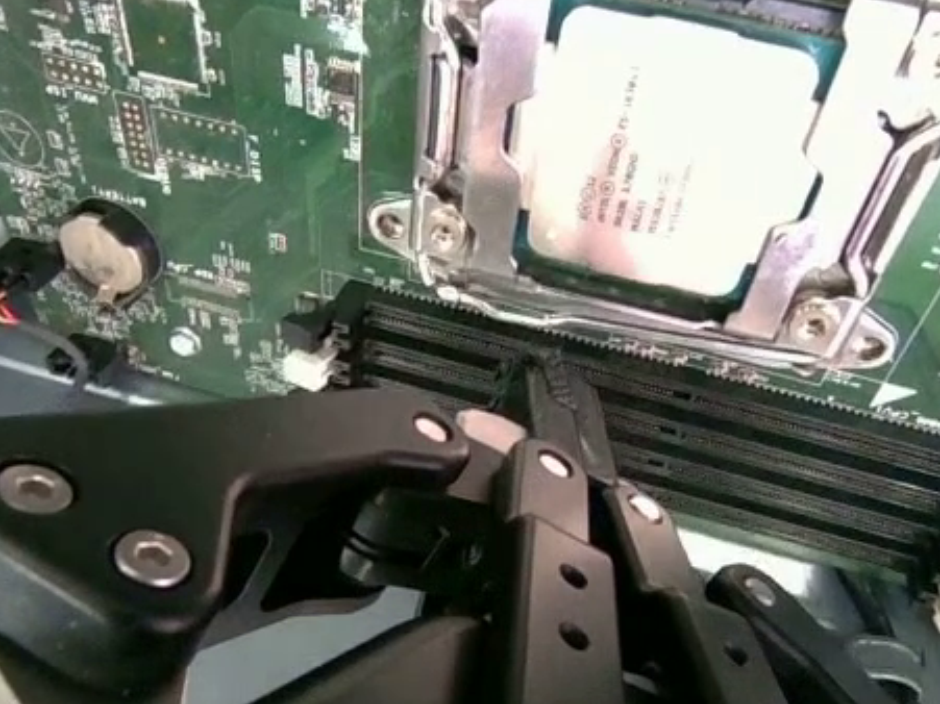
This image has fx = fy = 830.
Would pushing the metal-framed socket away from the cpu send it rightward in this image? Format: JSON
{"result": "no"}
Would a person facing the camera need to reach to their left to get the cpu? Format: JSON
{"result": "yes"}
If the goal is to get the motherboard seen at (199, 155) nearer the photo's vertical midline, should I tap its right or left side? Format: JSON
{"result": "left"}
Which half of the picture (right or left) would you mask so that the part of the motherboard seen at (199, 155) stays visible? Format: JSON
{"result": "right"}
